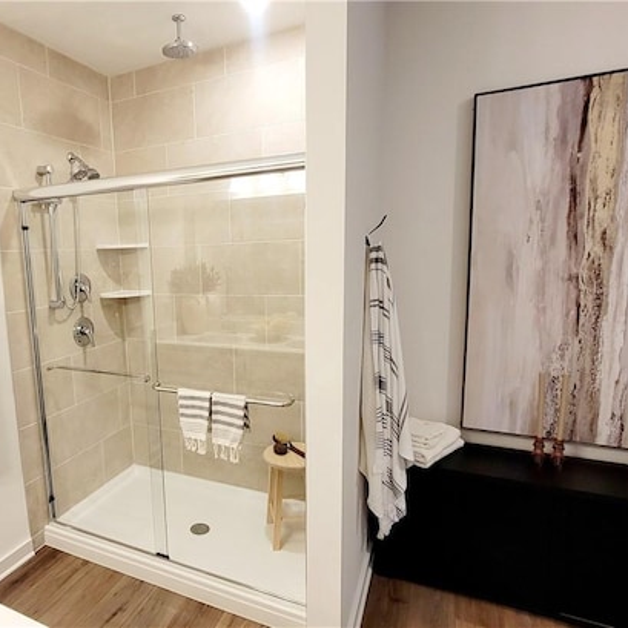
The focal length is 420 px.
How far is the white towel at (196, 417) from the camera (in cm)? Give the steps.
Edges: (193, 389), (193, 452)
Real span ≈ 28.0 cm
Span in the image = 452 - 389 = 63 px
Distance from the camera = focal length * real span / span in the image = 420 * 28.0 / 63 = 186.7 cm
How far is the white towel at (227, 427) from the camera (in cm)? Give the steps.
Edges: (230, 393), (230, 462)
Real span ≈ 29.8 cm
Span in the image = 462 - 393 = 69 px
Distance from the camera = focal length * real span / span in the image = 420 * 29.8 / 69 = 181.4 cm
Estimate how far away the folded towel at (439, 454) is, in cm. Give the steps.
Edges: (414, 459), (464, 445)
Real span ≈ 21.3 cm
Span in the image = sqrt((464 - 414)^2 + (459 - 445)^2) = 52 px
Distance from the camera = focal length * real span / span in the image = 420 * 21.3 / 52 = 172.0 cm
